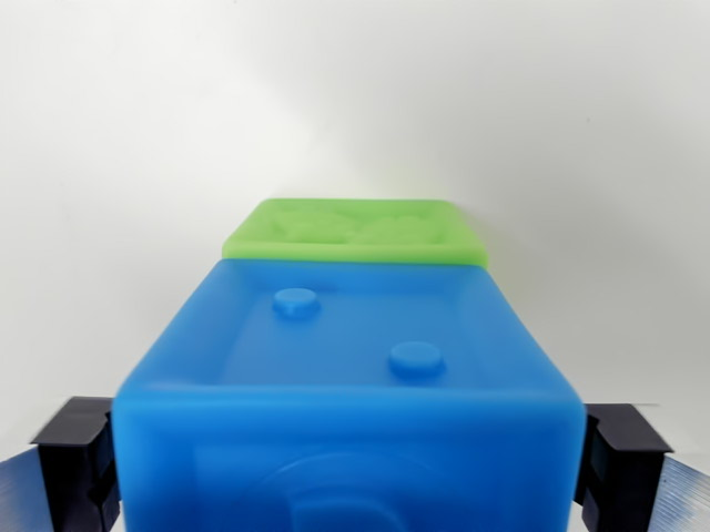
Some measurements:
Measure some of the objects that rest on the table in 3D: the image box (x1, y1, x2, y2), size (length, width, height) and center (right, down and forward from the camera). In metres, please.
- green plastic block: [223, 198, 487, 267], [0.052, 0.006, 0.051], [0.001, -0.011, 0.136] m

